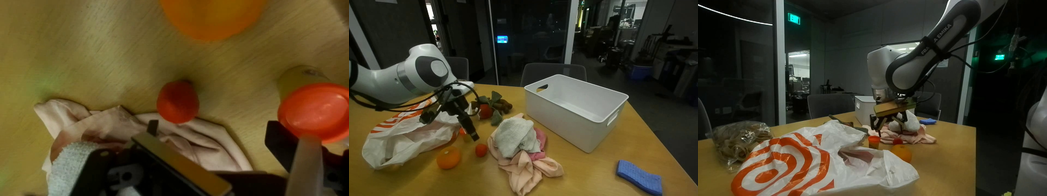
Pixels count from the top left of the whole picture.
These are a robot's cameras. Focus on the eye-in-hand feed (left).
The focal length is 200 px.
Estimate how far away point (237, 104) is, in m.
0.219
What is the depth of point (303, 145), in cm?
11.6
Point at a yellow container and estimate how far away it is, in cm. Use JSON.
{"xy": [313, 111], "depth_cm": 14.6}
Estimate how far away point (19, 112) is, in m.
0.337
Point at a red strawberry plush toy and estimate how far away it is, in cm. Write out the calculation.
Location: (177, 102)
Opposite edges: (171, 82), (182, 123)
Apparent size = √((182 − 171)² + (123 − 82)²) = 42 px
Physical size ≈ 4.3 cm
Distance from the camera = focal length × physical size ÷ apparent size = 200 × 4.3 ÷ 42 = 20.5 cm
